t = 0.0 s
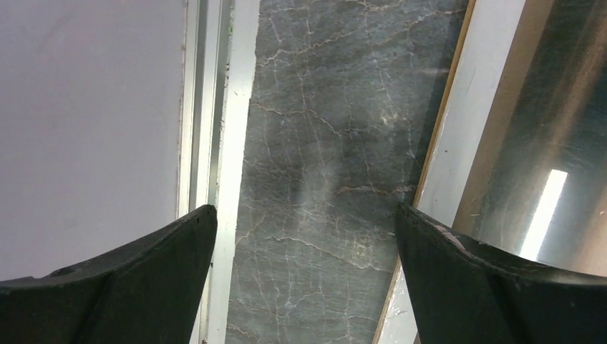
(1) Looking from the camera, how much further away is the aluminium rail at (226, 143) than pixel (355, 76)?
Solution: 4.2 centimeters.
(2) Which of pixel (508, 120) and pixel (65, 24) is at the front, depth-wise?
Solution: Pixel (508, 120).
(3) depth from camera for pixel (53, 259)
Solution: 17.6 centimeters.
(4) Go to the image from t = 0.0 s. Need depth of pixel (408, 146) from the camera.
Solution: 14.3 centimeters.
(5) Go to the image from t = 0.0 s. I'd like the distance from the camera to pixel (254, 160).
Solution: 17.2 centimeters.
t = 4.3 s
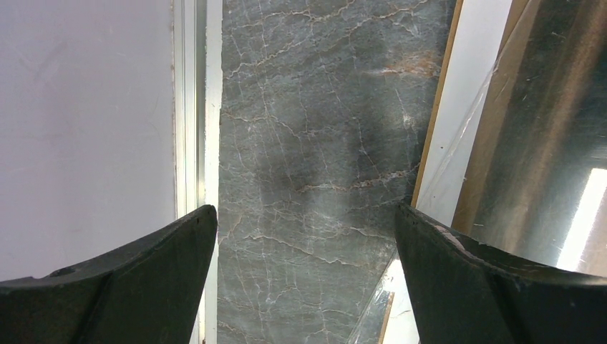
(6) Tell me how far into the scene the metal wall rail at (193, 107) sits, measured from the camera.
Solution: 21.3 centimeters.
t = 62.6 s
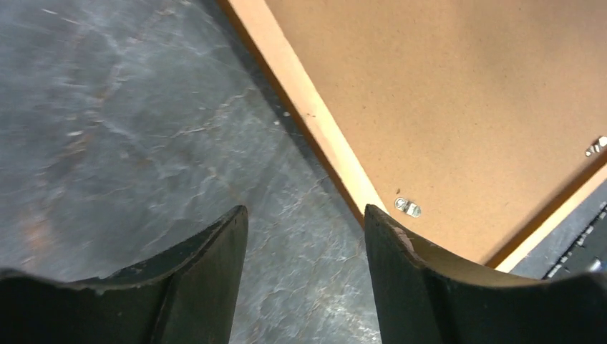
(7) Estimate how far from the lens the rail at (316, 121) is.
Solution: 16.1 centimeters.
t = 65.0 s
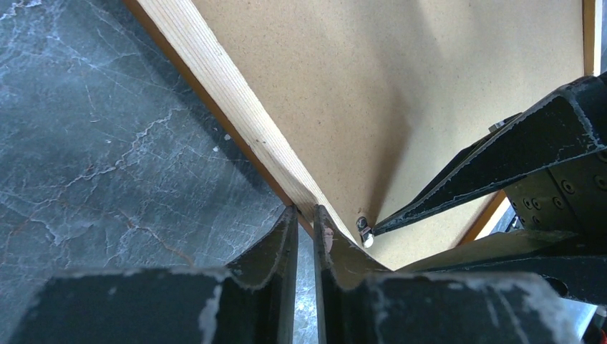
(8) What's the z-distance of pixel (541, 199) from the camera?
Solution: 14.3 centimeters.
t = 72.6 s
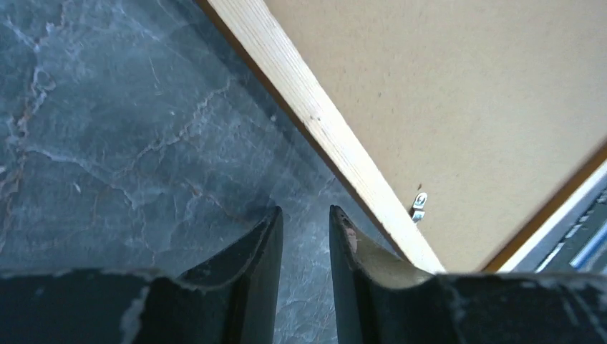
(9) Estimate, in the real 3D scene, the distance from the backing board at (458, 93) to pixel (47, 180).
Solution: 18.4 centimeters.
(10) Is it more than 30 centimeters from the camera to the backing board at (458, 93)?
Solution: Nope.
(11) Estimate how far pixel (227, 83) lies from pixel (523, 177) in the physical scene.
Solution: 20.8 centimeters.
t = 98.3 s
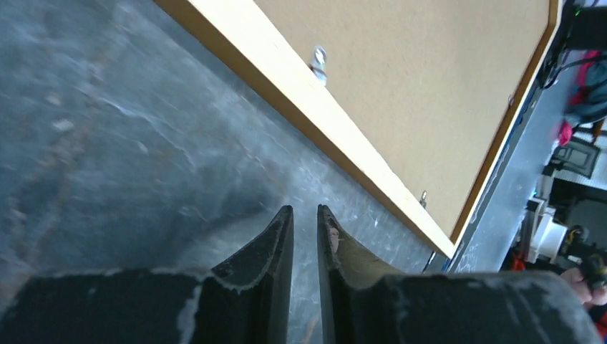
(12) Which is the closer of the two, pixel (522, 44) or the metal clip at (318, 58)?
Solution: The metal clip at (318, 58).
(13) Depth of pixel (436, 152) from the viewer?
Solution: 25.4 centimeters.
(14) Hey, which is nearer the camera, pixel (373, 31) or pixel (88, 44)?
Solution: Pixel (88, 44).
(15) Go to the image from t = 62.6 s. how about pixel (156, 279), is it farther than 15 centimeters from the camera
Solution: Nope.
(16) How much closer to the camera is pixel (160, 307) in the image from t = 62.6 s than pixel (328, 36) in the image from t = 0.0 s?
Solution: 8.4 centimeters.
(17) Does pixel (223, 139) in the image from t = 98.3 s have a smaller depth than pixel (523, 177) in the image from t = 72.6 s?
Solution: Yep.
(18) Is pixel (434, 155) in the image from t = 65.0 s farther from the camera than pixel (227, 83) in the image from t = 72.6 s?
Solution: Yep.
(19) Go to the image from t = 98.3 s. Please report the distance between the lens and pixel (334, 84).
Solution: 14.8 centimeters.
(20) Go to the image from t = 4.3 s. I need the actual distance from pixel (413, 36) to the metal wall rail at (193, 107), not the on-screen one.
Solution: 14.8 centimeters.
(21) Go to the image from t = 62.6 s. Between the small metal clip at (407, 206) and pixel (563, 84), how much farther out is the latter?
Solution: 3.3 centimeters.
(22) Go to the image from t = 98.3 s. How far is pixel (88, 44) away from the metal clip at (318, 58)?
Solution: 8.5 centimeters.
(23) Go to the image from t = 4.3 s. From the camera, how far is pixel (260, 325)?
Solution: 20.5 centimeters.
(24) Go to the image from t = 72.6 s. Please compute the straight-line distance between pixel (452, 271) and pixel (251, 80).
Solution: 19.7 centimeters.
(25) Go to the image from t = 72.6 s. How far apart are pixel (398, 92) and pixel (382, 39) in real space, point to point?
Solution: 2.6 centimeters.
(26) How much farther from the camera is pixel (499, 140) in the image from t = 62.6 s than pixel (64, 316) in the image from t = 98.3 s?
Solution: 19.4 centimeters.
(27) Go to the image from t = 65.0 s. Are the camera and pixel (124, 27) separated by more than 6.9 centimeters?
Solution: Yep.
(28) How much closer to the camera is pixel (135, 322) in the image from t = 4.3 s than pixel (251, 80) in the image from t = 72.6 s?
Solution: 4.6 centimeters.
